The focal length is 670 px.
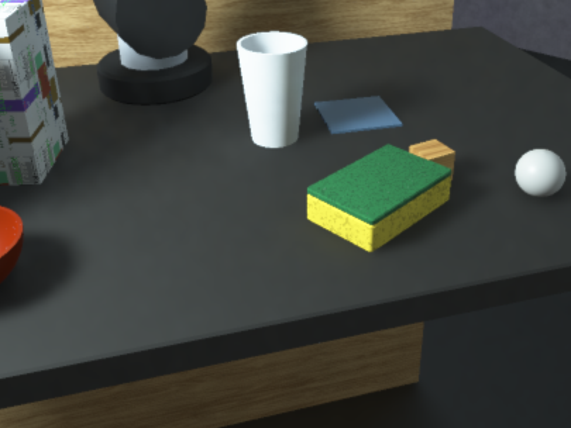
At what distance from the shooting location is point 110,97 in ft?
2.660

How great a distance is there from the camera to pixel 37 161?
63.9cm

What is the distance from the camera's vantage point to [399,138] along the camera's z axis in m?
0.713

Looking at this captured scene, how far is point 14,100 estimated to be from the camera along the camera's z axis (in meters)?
0.601

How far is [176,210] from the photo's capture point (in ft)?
1.987

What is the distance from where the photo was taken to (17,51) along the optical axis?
58.9 cm

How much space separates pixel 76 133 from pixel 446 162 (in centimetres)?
39.9

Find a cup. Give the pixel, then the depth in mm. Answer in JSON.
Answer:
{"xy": [272, 85], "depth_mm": 656}

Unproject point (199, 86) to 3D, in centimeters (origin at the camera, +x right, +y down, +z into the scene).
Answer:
(-10.5, -15.7, 81.7)

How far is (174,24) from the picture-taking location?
2.516ft

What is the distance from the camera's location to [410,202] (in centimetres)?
56.0

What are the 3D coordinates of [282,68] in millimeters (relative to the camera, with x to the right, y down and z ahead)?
(-3, -143, 646)

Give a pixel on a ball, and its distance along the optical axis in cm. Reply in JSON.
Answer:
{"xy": [540, 172], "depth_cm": 58.2}
